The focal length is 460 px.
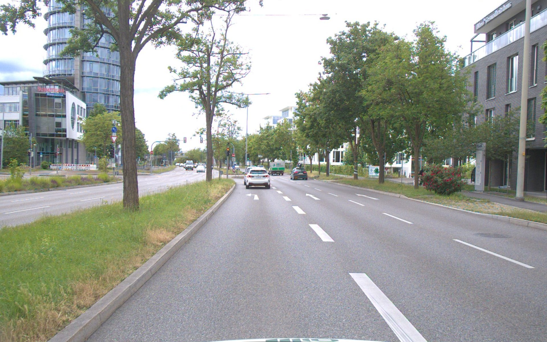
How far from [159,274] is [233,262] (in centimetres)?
134

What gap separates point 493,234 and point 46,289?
32.8 ft

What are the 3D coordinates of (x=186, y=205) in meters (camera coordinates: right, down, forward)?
(-2.91, 1.12, 14.60)

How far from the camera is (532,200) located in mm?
23419

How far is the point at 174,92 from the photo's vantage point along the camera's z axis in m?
34.8

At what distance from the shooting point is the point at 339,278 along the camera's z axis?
651 centimetres

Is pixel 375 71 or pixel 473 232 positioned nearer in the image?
pixel 473 232

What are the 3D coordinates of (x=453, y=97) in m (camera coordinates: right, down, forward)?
(9.39, -3.60, 24.61)

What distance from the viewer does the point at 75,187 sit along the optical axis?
117 ft

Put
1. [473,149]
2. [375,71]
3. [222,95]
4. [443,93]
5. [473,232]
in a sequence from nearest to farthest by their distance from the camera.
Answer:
1. [473,232]
2. [443,93]
3. [375,71]
4. [473,149]
5. [222,95]

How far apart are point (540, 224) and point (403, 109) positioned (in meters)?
14.4

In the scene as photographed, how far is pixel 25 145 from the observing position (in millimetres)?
74225

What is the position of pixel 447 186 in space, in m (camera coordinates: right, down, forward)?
(8.64, 0.88, 23.39)

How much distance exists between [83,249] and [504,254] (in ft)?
24.3

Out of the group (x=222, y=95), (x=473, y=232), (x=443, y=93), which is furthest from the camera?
(x=222, y=95)

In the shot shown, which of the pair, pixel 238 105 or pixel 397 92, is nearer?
pixel 397 92

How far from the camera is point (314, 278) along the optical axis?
6499mm

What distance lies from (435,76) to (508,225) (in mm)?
15035

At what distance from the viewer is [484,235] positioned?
35.9ft

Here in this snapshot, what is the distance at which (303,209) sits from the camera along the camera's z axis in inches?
690

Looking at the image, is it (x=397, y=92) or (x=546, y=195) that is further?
(x=546, y=195)

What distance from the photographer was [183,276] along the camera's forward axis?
6499 millimetres

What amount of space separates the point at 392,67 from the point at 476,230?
1476 centimetres
